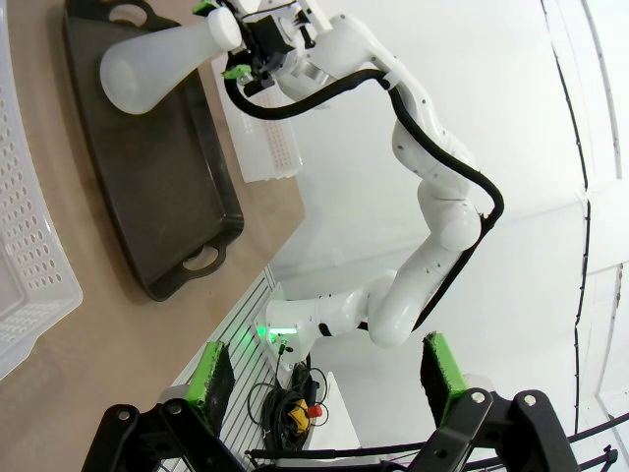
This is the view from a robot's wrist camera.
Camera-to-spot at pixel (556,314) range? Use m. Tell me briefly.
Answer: That's 1.70 m.
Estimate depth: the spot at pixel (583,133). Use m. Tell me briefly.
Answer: Roughly 1.31 m.
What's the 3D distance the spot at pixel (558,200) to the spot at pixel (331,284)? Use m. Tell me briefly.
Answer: I'd say 1.32 m.
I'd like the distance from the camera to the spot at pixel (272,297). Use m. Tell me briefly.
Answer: Depth: 1.09 m.
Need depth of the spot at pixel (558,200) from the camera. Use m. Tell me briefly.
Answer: I'd say 1.47 m.
